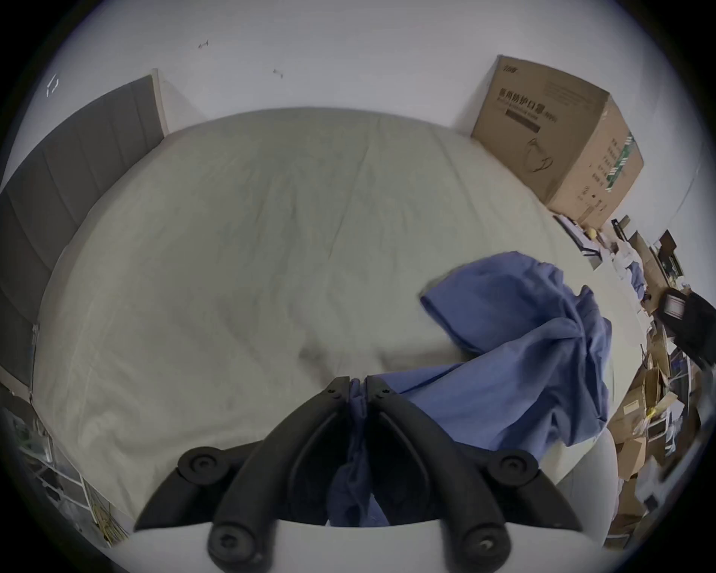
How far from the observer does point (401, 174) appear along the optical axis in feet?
1.196

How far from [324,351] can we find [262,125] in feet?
2.235

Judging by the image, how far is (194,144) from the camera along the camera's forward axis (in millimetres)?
418

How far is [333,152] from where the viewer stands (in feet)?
1.266

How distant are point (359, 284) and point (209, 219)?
0.760 ft

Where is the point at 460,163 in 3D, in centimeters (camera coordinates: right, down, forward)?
(27.8, -33.6, 47.6)

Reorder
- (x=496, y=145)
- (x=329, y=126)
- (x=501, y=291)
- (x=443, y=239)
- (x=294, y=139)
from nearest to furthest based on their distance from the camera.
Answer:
(x=501, y=291)
(x=443, y=239)
(x=294, y=139)
(x=329, y=126)
(x=496, y=145)

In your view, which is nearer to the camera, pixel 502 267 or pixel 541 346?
pixel 541 346

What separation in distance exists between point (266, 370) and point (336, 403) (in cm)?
11.1

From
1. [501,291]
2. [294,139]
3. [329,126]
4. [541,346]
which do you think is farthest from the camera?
[329,126]

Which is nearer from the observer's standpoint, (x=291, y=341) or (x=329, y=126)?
(x=291, y=341)

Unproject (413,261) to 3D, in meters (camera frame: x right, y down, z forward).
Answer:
(0.066, -0.029, 0.246)

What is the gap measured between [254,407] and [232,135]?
2.183ft

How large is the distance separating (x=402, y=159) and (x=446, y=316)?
369mm

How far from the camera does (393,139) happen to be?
0.490 meters

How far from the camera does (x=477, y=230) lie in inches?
11.94

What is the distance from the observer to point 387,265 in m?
0.237

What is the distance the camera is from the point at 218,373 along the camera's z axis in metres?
0.150

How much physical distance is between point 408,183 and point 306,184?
7.05 inches

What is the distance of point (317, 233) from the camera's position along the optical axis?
0.819 ft

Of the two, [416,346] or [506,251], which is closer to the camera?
[416,346]

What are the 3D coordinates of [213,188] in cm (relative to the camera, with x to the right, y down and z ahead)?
(-24.6, -16.8, 28.6)

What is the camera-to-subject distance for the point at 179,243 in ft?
0.715
